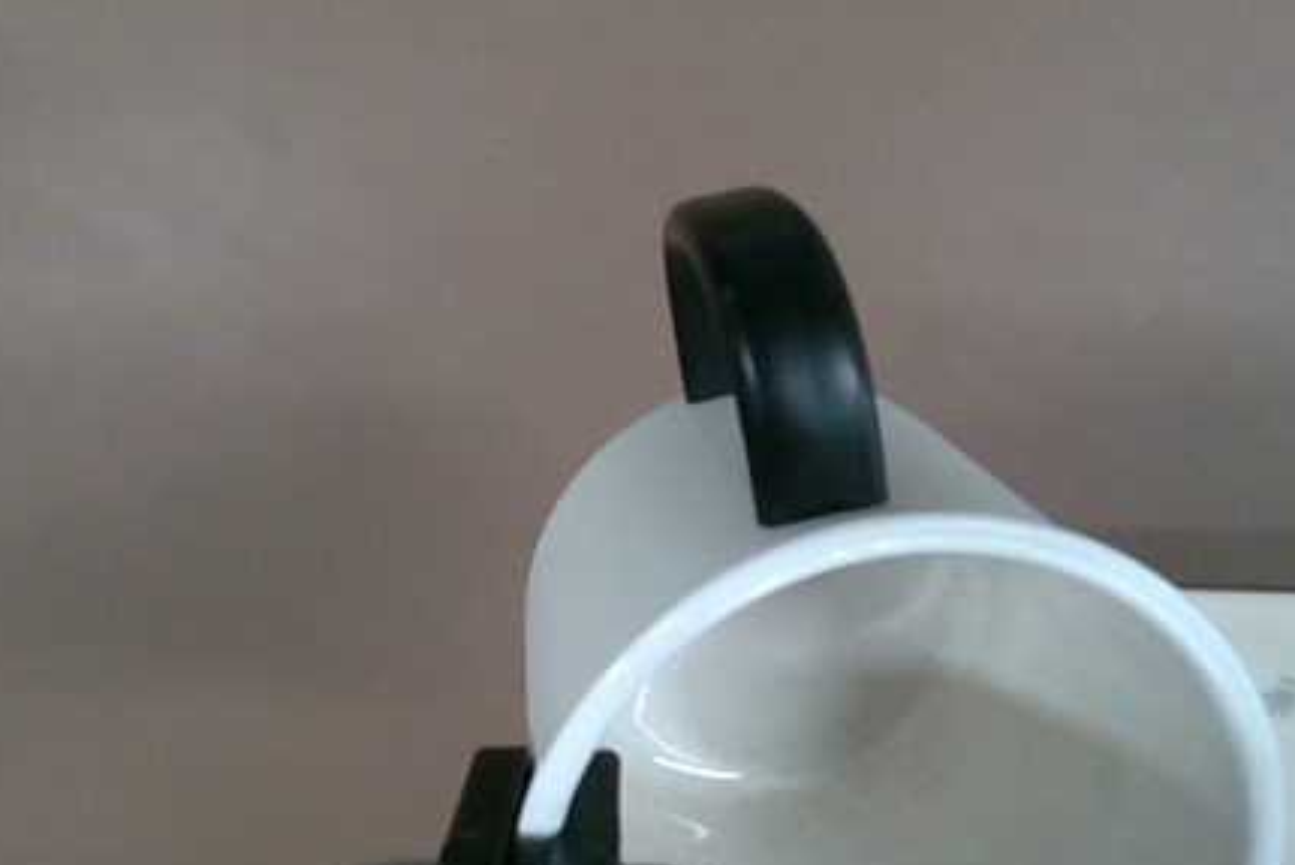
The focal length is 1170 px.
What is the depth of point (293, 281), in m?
0.452
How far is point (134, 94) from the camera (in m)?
0.447
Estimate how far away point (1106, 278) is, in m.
0.442
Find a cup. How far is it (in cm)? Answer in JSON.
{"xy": [883, 697], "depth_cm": 21.3}
